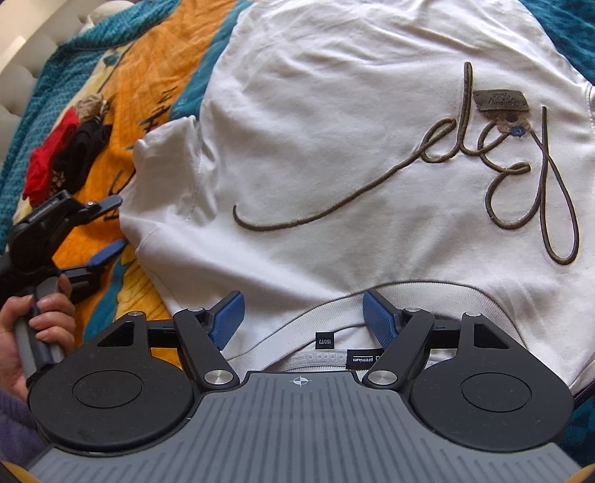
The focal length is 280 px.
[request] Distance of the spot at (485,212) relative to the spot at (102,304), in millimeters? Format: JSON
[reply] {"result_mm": 359}
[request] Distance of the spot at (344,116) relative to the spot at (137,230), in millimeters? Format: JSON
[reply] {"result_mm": 207}
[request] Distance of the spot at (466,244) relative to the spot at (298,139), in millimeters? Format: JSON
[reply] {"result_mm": 156}
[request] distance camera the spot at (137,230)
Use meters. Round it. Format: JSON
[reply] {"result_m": 0.22}
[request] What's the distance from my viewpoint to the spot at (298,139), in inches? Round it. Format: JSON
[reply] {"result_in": 9}
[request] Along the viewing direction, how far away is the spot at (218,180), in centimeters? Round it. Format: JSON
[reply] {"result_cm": 25}
